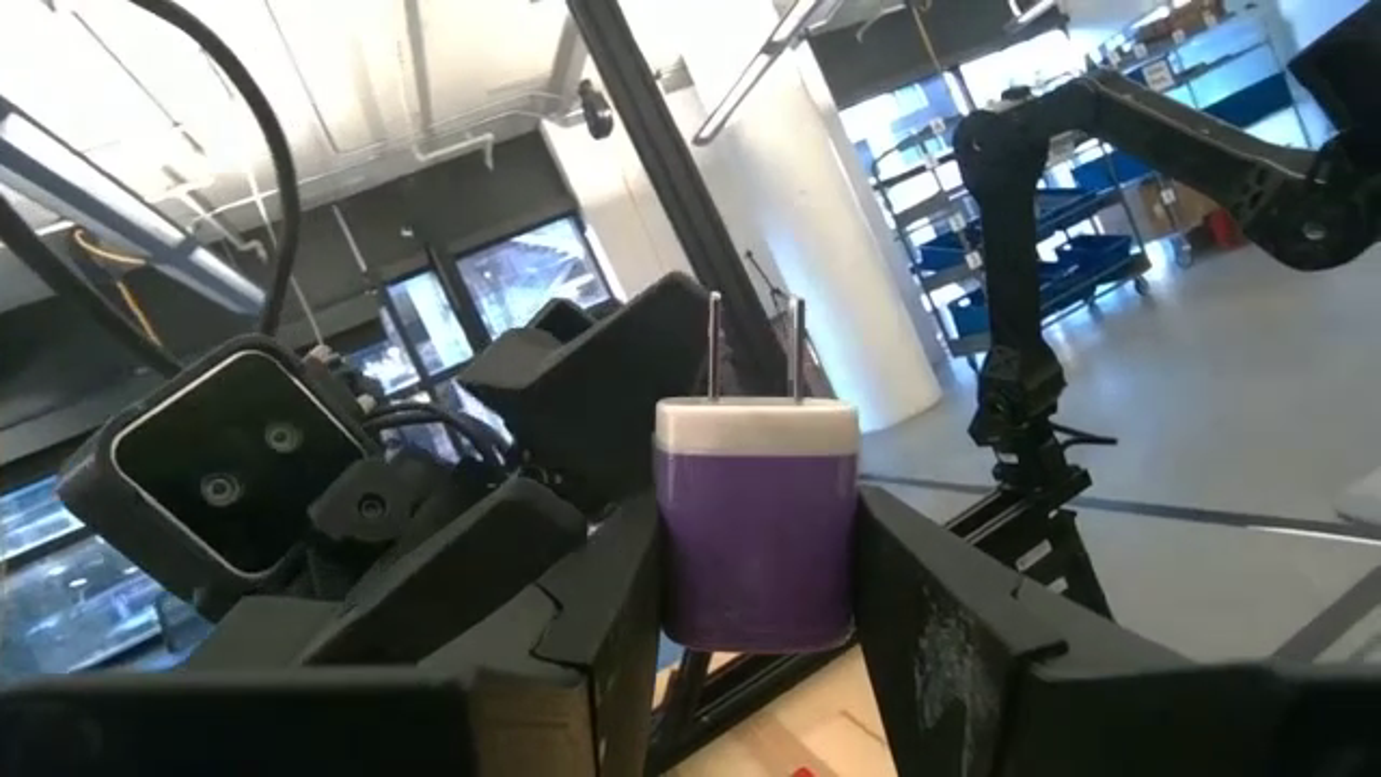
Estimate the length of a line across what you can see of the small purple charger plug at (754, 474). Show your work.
Physical size ≈ 2.8 cm
Edges: (653, 471), (854, 477)
Size in the image = √((854 - 653)² + (477 - 471)²) = 201 px
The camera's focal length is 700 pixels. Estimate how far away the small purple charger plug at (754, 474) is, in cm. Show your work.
Distance = focal length × physical size / size in the image = 700 × 2.8 / 201 = 9.8 cm
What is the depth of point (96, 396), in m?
3.866
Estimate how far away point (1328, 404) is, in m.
2.526
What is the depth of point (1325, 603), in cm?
166.5
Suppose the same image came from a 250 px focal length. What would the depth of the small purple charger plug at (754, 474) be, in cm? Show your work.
Distance = focal length × physical size / size in the image = 250 × 2.8 / 201 = 3.5 cm
